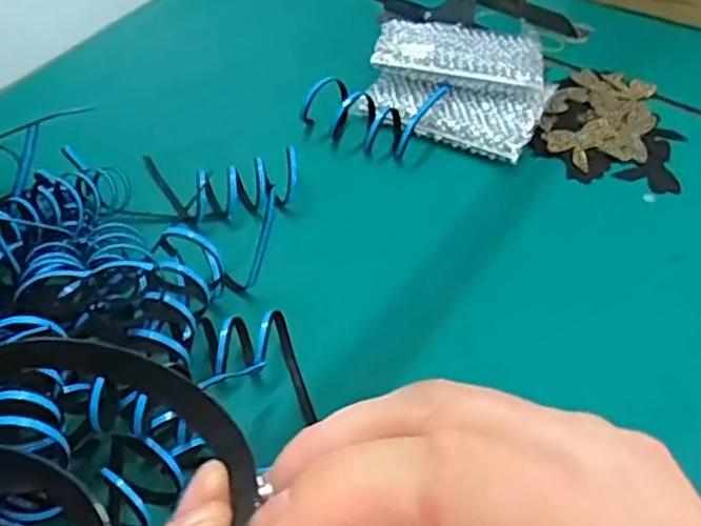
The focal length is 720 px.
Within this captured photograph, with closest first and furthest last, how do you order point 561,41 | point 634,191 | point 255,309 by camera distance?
1. point 255,309
2. point 634,191
3. point 561,41

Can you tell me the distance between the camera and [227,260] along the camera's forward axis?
30.33 inches

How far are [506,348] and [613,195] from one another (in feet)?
0.72

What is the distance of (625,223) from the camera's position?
0.80m

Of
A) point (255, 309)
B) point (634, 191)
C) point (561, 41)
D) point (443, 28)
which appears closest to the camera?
point (255, 309)

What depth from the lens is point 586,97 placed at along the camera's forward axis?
916mm

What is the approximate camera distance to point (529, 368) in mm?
769

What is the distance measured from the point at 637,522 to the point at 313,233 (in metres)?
0.69

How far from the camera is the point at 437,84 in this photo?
0.88 m

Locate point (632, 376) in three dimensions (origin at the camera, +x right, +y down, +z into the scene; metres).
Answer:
(0.291, 0.117, 0.741)

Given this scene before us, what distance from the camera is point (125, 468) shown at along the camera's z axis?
598mm

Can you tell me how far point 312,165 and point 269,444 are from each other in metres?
0.34

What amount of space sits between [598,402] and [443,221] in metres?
0.26

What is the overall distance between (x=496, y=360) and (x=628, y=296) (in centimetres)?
15.8

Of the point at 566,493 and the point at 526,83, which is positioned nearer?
the point at 566,493

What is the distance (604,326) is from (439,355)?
180 mm

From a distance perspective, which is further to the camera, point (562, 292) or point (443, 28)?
point (443, 28)

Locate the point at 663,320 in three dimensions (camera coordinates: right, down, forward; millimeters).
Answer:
(329, 60, 752)

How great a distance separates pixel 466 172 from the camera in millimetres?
846

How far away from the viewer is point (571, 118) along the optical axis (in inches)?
34.77

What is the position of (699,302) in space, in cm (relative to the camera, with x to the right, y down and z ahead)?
(36.5, 4.1, 74.9)

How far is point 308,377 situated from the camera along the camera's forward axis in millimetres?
714

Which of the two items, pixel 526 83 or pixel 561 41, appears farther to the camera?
pixel 561 41
